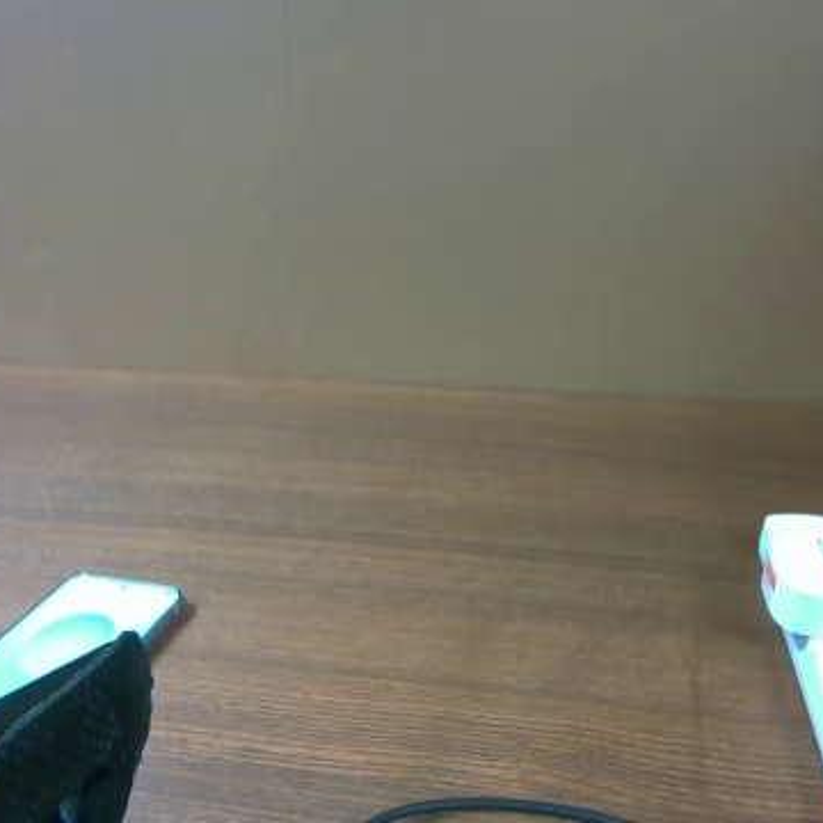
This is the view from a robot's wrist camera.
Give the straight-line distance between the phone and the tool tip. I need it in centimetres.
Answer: I'd put it at 35.0 cm.
